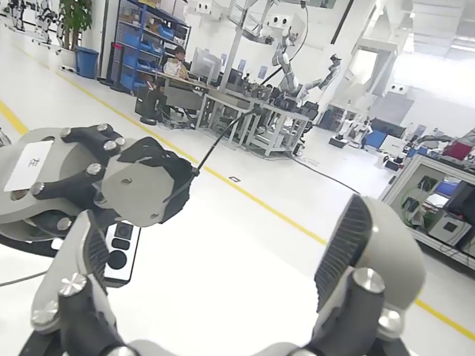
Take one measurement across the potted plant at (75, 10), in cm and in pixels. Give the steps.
True size ≈ 51.8 cm
Edge pixels: (60, 12), (91, 10)
Size in pixels = √((91 − 60)² + (12 − 10)²) = 31 px
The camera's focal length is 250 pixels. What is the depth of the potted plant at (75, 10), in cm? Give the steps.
Depth = focal length × true size ÷ size in pixels = 250 × 51.8 ÷ 31 = 417.7 cm
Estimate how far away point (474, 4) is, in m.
4.282
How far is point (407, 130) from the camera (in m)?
5.363
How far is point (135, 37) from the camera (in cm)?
436.4
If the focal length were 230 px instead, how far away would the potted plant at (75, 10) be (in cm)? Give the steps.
Depth = focal length × true size ÷ size in pixels = 230 × 51.8 ÷ 31 = 384.3 cm
